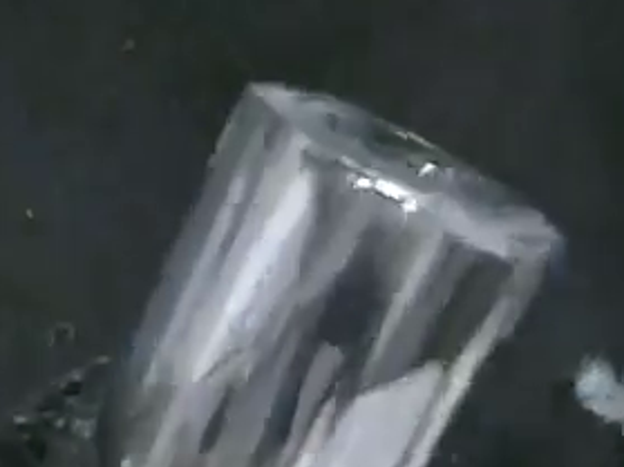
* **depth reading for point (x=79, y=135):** 14.9 centimetres
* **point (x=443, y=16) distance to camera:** 14.5 centimetres
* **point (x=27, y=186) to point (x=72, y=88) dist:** 1.7 centimetres
